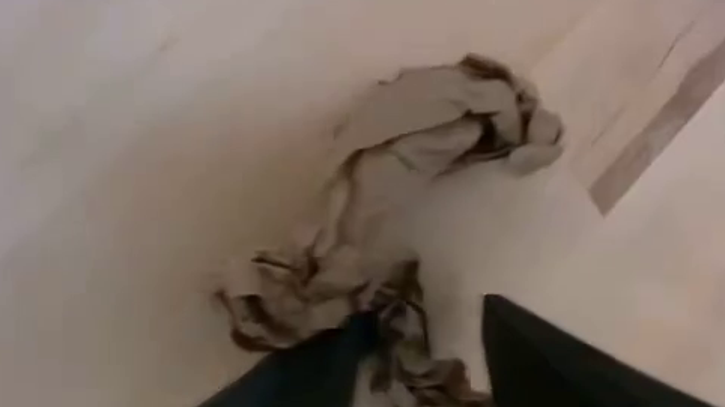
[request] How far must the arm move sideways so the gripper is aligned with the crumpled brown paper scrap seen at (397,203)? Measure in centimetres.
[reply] left: 0.6
